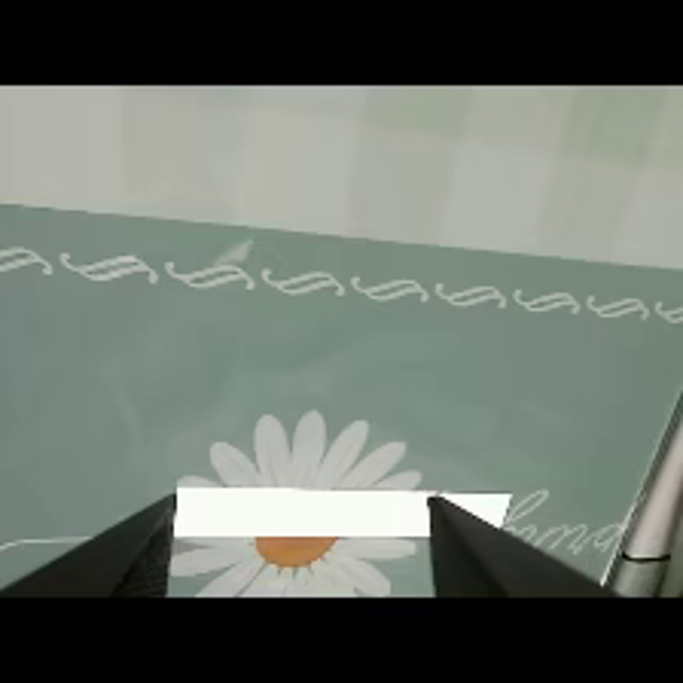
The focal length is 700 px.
- nearer to lens (point 461,565 / point 336,400): point 461,565
- nearer to lens (point 56,404 / point 382,504): point 56,404
- viewer distance to point 364,202: 26.2 cm
